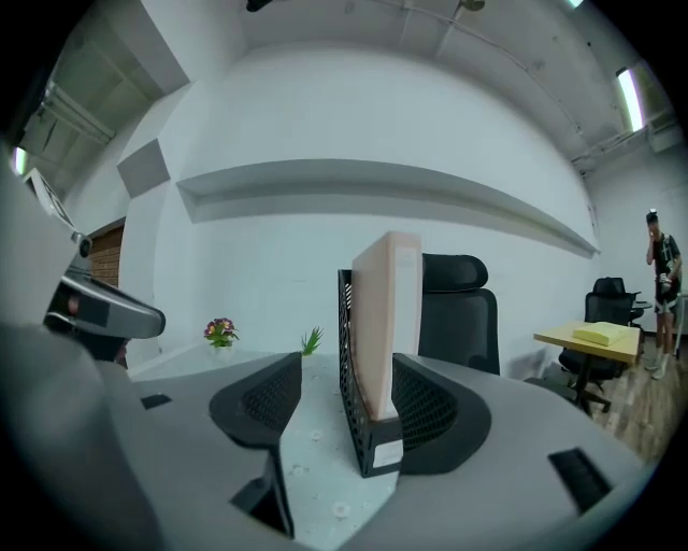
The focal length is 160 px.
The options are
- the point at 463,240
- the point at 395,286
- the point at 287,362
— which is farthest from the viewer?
the point at 463,240

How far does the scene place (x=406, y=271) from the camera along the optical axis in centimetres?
15.4

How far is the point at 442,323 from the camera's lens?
0.56 metres

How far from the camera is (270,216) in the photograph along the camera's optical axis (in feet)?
2.16

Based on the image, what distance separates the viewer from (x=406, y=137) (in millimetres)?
552

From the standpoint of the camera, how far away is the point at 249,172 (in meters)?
0.55

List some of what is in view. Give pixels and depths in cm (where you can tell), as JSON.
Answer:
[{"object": "holder", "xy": [360, 431]}, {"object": "folder", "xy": [387, 323], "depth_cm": 15.0}]

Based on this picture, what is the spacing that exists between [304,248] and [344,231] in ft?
0.59

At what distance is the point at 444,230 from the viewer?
2.325ft

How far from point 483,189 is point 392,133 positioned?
525mm

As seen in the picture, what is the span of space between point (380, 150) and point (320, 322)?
72.3cm

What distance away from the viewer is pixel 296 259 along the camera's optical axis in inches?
25.70

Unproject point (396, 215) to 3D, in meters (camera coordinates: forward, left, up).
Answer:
(0.696, -0.241, 0.265)

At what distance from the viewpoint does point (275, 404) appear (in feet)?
0.21

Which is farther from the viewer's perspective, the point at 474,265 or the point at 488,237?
the point at 488,237

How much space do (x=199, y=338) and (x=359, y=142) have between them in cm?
111.7

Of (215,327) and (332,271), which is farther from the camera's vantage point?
(332,271)

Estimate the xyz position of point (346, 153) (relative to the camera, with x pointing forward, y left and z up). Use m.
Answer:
(0.527, -0.013, 0.453)
